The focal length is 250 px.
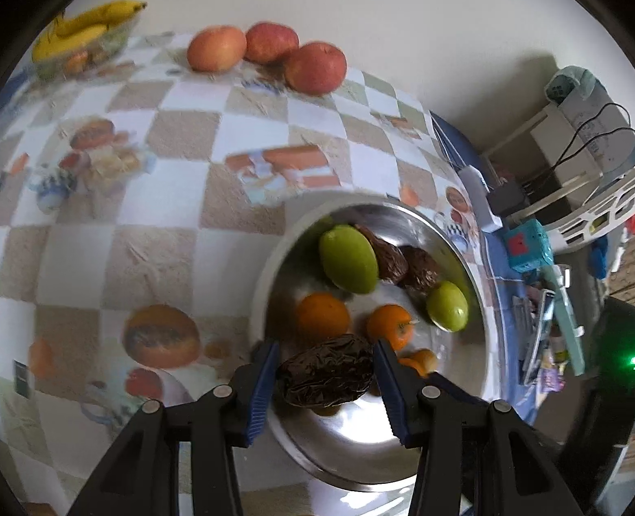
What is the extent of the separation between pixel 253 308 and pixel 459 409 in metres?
0.11

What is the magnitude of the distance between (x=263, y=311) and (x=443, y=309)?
15.5 centimetres

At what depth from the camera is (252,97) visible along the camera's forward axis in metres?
0.22

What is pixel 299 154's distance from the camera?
0.707ft

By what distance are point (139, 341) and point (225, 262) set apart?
0.08m

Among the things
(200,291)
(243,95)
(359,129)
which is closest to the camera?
(200,291)

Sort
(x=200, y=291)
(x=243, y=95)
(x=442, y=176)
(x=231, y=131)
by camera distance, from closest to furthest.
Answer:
1. (x=200, y=291)
2. (x=231, y=131)
3. (x=243, y=95)
4. (x=442, y=176)

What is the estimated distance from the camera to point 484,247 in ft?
1.02

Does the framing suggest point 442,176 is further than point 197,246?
Yes

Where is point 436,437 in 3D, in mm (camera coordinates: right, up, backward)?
(32, -48, -49)

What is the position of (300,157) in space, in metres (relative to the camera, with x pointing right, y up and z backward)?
(-0.016, 0.091, -0.215)

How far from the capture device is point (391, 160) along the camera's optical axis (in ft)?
0.89

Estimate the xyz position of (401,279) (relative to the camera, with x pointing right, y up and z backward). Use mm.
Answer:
(74, -19, -211)

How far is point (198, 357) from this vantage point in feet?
0.43

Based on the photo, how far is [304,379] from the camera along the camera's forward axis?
107 mm

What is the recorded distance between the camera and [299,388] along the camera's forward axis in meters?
0.10

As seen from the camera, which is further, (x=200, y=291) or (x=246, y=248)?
(x=246, y=248)

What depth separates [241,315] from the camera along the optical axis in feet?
0.50

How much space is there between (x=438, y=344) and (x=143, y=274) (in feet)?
0.84

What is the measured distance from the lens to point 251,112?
0.21 metres

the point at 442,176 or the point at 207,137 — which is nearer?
the point at 207,137

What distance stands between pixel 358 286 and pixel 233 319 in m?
0.09
